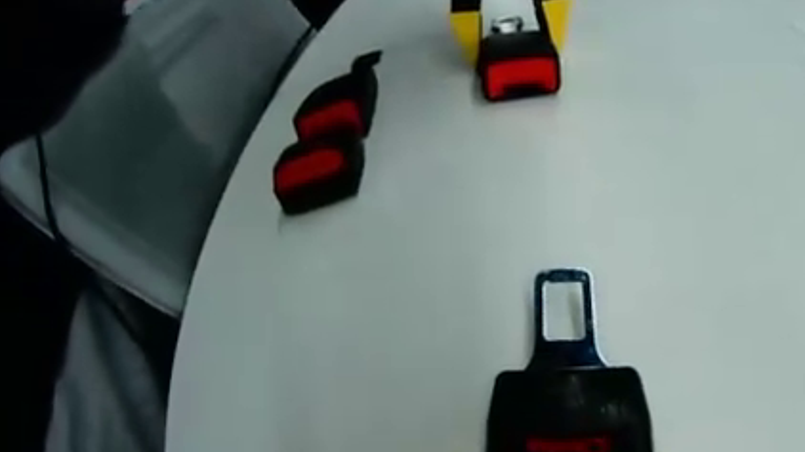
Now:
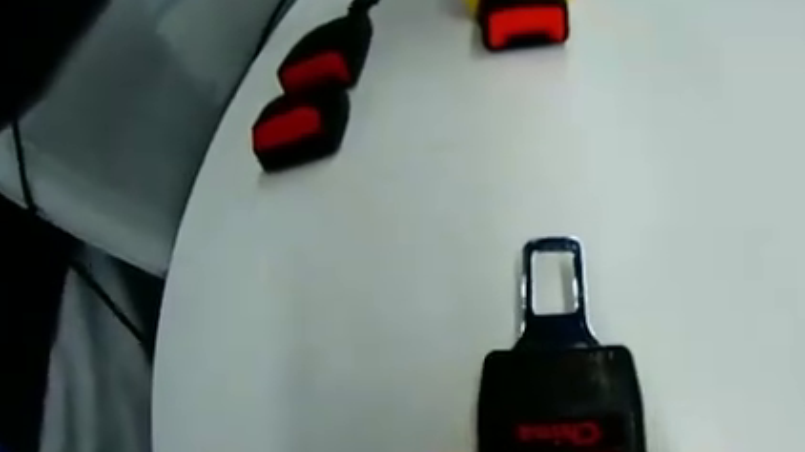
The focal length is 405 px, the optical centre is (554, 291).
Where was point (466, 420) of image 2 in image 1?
[477, 435]
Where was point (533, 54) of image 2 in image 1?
[529, 103]
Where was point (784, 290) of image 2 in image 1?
[780, 301]
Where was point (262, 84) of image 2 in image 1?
[276, 133]
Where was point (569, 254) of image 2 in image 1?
[578, 284]
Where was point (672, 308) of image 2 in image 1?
[673, 323]
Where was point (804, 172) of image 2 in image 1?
[789, 193]
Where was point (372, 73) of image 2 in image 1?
[382, 123]
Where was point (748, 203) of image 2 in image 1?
[738, 224]
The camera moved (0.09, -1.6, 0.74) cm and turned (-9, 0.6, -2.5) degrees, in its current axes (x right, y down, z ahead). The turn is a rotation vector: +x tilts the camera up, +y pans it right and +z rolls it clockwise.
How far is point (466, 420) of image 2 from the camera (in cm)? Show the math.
Same point in image 1: (477, 435)
Lens distortion: too large to triangulate
Depth ≈ 13.5 cm
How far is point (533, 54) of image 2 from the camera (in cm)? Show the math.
Same point in image 1: (529, 103)
Lens distortion: too large to triangulate
Depth ≈ 20.6 cm
